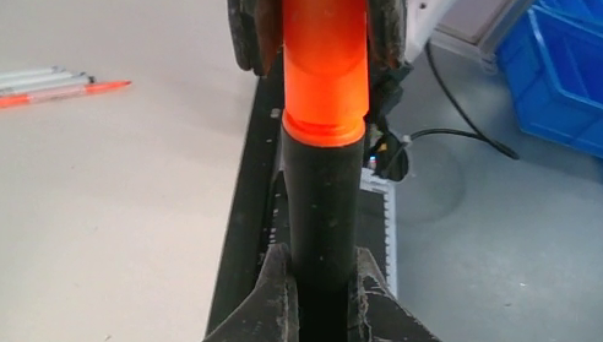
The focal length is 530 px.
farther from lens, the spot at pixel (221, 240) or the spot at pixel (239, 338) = The spot at pixel (221, 240)
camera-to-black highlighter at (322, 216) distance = 10.3cm
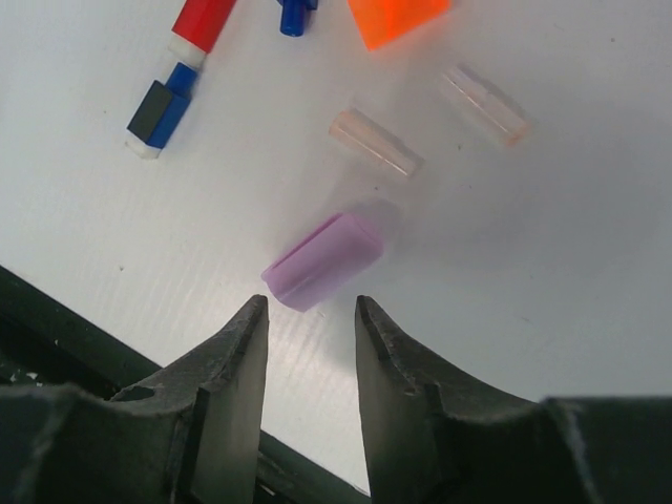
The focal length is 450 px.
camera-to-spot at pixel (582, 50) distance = 14.8cm
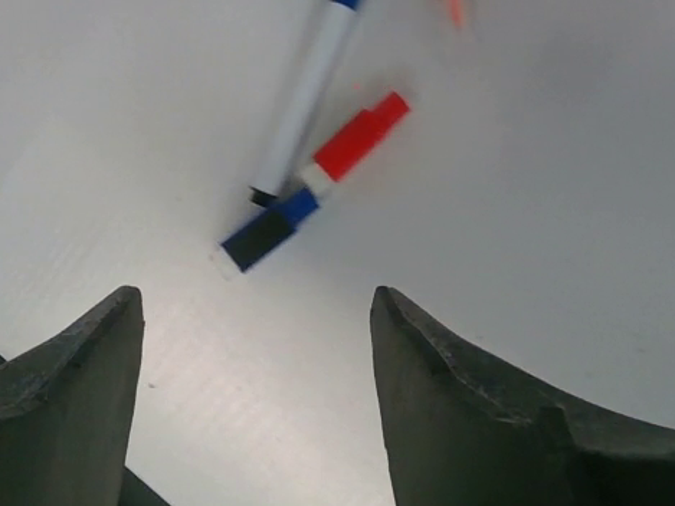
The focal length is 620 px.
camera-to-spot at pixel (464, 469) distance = 8.5cm
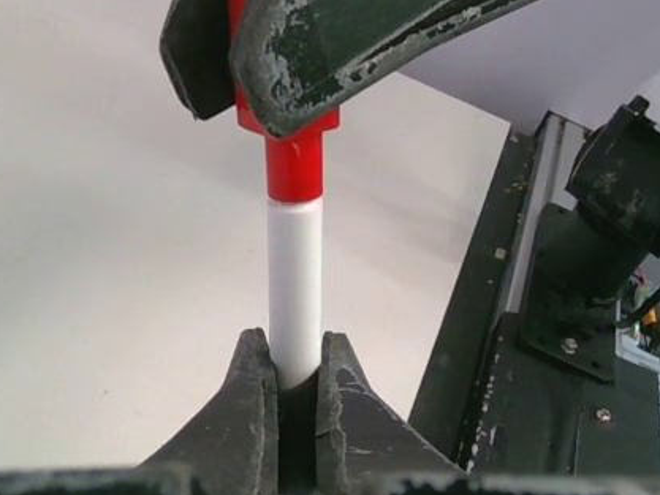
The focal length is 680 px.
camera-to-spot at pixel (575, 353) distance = 46.9cm
